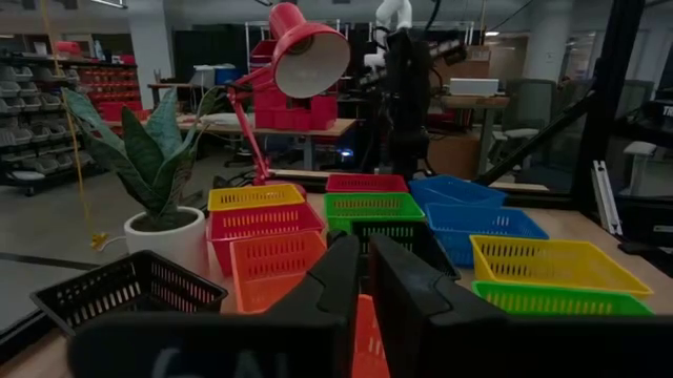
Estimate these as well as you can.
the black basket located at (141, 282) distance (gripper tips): 42.5 cm.
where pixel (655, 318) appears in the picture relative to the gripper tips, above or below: Below.
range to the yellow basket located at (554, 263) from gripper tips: 43.8 cm.
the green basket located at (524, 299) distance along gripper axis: 19.0 cm.
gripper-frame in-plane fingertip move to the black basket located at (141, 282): Left 26.3 cm, down 19.9 cm.
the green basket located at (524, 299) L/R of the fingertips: Right.
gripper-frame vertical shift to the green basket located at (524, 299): Down 16.4 cm.
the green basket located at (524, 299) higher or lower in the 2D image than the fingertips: Lower.
